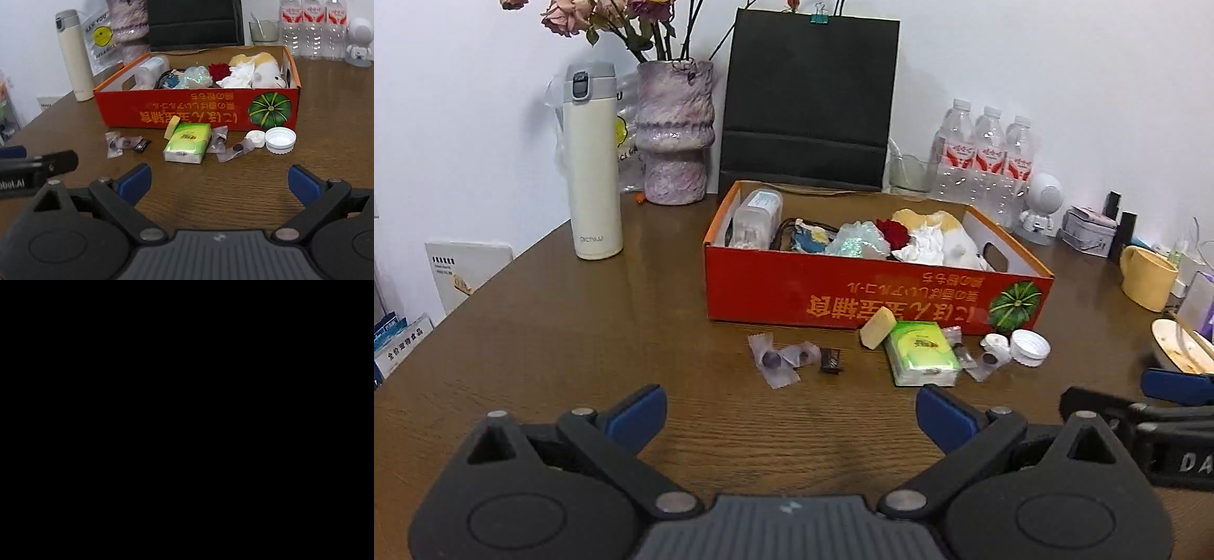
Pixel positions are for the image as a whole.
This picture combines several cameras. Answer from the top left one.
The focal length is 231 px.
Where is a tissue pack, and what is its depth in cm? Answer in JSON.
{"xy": [187, 143], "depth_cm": 28.8}
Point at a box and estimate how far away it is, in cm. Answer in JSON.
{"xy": [195, 106], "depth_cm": 32.0}
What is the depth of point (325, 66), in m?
0.547
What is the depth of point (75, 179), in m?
0.266
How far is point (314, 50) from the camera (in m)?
0.588
